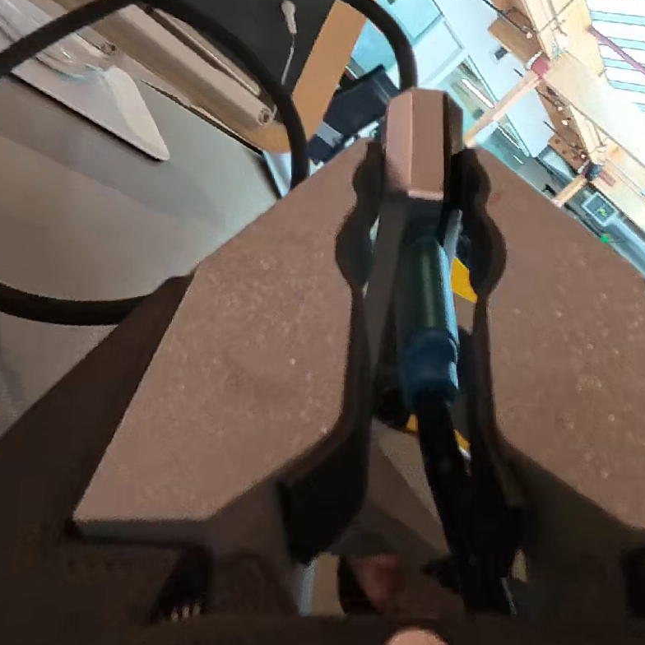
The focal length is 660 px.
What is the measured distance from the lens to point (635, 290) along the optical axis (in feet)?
0.285

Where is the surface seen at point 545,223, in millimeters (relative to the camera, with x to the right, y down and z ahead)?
(36, -16, 100)

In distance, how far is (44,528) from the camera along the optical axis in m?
0.072

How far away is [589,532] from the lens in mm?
66

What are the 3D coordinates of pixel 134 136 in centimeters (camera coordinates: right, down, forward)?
(-14.0, -14.7, 52.3)

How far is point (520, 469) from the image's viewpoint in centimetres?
7.0

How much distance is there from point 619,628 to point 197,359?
54mm

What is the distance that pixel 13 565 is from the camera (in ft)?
0.230

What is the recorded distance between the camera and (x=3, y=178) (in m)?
0.353

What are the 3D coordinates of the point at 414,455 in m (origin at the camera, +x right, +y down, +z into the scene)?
(0.026, 0.033, 0.180)

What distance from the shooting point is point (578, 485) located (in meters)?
0.068

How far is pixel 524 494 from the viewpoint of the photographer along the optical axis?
0.071 meters

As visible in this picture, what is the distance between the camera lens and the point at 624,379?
0.077 metres
